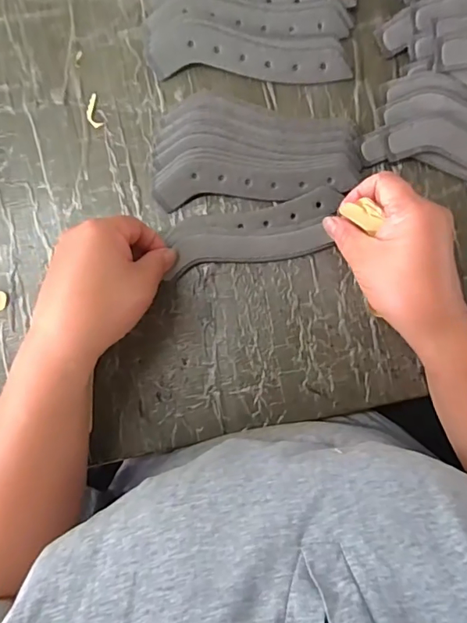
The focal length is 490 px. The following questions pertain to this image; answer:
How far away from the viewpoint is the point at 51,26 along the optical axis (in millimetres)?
404

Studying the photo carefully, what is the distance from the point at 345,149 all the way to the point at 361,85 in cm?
6.0

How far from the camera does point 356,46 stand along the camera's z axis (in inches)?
15.71

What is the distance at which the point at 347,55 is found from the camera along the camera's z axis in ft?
1.291

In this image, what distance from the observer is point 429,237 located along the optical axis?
1.067 feet

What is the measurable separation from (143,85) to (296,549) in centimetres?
36.0

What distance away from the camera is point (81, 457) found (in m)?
0.352

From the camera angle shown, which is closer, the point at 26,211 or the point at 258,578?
the point at 258,578

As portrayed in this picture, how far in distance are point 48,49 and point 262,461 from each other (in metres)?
0.367

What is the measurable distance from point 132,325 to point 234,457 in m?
0.113

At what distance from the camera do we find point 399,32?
15.17 inches

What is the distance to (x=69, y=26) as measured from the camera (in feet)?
1.328

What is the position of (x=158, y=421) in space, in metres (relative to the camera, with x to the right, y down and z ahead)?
(-0.062, 0.090, 0.401)

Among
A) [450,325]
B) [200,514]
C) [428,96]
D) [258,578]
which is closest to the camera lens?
[258,578]

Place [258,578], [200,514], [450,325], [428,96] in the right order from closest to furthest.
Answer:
[258,578] → [200,514] → [450,325] → [428,96]

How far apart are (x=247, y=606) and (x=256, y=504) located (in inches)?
2.09

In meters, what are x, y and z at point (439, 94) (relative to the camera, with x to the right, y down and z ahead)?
(0.159, -0.168, 0.379)

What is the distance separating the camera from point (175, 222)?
402 mm

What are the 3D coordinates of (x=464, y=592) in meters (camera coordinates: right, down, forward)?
(0.104, 0.127, 0.220)

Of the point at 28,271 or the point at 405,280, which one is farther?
the point at 28,271

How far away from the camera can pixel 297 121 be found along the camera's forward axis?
15.51 inches

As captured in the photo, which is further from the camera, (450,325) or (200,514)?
(450,325)

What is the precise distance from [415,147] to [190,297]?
0.702 ft
